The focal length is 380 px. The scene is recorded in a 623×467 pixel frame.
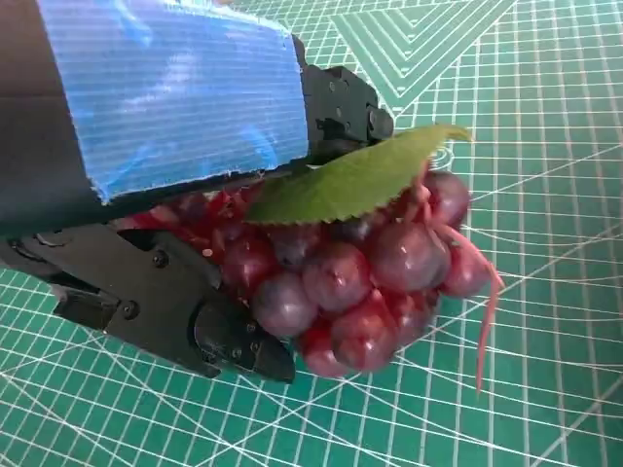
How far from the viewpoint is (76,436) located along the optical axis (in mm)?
141

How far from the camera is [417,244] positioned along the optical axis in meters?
0.100

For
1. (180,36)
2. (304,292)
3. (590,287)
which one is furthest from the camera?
(590,287)

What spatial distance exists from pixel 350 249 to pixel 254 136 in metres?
0.046

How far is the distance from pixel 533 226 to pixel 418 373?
0.072 metres

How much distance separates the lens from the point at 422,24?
9.45 inches

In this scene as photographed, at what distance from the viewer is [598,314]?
0.122 metres

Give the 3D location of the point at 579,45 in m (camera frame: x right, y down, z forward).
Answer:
(0.139, -0.098, 0.195)

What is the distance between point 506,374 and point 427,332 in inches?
1.05

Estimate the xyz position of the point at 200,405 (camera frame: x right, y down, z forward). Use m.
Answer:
(-0.040, 0.061, 0.137)

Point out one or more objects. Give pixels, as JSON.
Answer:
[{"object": "green leaf", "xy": [350, 179]}]

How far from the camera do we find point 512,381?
0.117m

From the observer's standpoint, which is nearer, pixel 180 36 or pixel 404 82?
pixel 180 36

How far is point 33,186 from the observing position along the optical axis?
1.85 inches

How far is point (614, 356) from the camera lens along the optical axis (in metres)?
0.114

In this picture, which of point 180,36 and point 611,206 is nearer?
point 180,36

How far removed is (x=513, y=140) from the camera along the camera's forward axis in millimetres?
170
